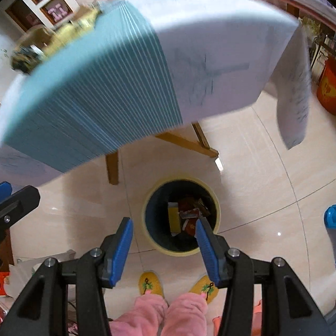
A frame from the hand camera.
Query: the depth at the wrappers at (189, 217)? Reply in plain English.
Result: The estimated depth of the wrappers at (189, 217) from the camera is 60.1 cm.
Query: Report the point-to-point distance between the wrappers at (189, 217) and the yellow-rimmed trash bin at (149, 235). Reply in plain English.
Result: The wrappers at (189, 217) and the yellow-rimmed trash bin at (149, 235) sit about 21.1 cm from each other.
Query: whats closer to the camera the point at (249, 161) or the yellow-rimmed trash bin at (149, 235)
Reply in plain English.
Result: Between the point at (249, 161) and the yellow-rimmed trash bin at (149, 235), the one that comes first in depth is the yellow-rimmed trash bin at (149, 235).
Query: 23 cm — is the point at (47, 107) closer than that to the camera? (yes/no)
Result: Yes
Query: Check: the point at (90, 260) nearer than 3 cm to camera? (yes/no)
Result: No
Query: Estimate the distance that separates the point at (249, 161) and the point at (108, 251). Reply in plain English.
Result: The point at (249, 161) and the point at (108, 251) are 72.1 cm apart.
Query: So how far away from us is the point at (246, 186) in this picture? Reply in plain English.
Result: The estimated depth of the point at (246, 186) from the camera is 63.7 cm.
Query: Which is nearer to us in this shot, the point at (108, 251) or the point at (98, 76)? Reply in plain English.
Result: In the comparison between the point at (108, 251) and the point at (98, 76), the closer to the camera is the point at (108, 251).
